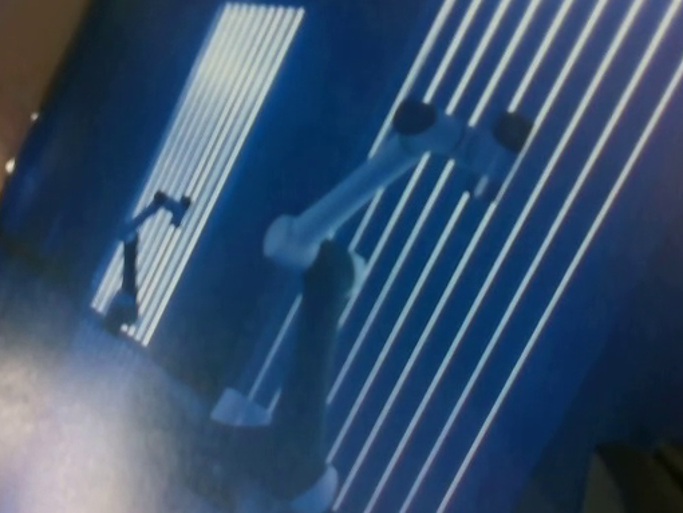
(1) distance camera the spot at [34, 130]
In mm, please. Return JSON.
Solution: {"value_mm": 169}
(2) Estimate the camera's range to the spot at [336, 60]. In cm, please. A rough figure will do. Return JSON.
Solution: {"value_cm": 14}
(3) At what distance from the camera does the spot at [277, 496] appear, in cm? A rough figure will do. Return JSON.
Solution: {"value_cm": 14}
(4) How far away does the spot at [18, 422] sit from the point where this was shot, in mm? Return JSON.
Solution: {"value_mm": 164}
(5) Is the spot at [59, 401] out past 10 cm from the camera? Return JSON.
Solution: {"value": true}
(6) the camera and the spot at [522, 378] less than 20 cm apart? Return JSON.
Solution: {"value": true}
